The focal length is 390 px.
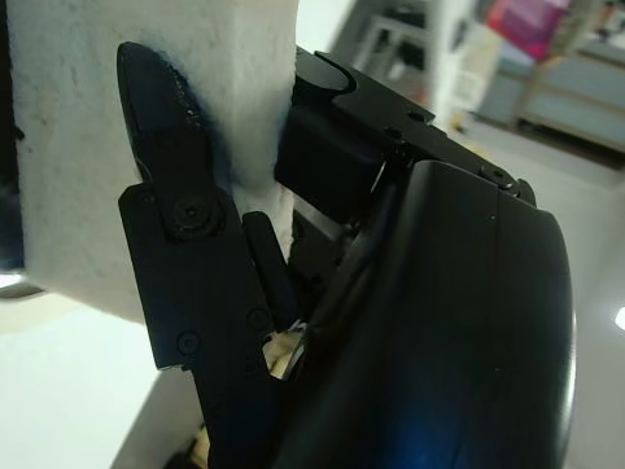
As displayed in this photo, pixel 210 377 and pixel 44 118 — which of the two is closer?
pixel 210 377

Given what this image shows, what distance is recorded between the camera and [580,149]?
4.51 meters

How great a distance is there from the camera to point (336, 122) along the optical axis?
3.98 inches

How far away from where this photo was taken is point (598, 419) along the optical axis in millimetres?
3389

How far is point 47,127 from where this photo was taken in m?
0.11

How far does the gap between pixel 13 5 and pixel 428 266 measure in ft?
0.40

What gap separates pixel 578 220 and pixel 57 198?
17.095ft

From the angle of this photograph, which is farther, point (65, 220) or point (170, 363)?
point (65, 220)

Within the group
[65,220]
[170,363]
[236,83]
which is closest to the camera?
[170,363]

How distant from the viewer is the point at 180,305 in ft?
0.24

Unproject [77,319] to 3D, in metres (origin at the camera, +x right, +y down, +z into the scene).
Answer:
(-0.242, 0.087, 0.387)

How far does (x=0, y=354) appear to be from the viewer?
0.33 meters

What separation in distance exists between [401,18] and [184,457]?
10.923ft

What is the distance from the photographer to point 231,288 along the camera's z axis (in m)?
0.07

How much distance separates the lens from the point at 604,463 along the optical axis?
312.1cm

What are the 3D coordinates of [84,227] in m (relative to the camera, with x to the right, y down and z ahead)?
(-0.069, -0.002, 0.115)

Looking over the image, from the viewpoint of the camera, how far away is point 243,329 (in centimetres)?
7.2

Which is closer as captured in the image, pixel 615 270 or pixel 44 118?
pixel 44 118

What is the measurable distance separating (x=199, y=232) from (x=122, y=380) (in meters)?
0.53

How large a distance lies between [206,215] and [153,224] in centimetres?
1.1

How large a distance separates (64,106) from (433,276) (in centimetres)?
10.4

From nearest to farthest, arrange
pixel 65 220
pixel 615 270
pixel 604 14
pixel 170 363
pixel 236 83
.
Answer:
pixel 170 363
pixel 236 83
pixel 65 220
pixel 604 14
pixel 615 270

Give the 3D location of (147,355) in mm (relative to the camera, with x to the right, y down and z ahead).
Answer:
(-232, 170, 529)
